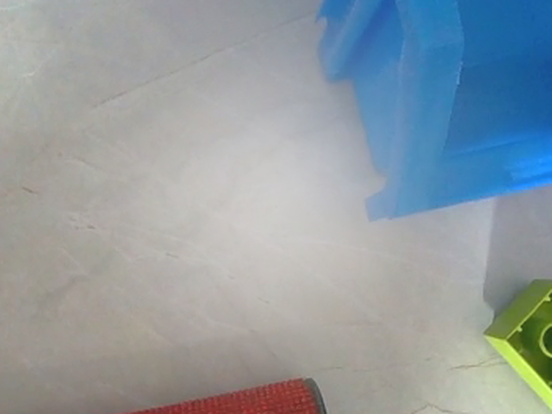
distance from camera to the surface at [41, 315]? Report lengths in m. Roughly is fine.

0.23 meters

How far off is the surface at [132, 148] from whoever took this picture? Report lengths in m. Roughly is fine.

0.24 meters

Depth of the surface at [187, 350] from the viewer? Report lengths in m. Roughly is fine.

0.24 meters

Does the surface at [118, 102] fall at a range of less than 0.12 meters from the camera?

No

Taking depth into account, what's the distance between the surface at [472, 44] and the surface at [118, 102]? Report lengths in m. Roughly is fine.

0.15 meters

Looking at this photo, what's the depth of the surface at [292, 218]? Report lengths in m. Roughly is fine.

0.24 meters

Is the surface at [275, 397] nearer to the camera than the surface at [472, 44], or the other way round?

The surface at [275, 397]

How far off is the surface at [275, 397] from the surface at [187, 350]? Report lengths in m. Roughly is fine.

0.04 meters

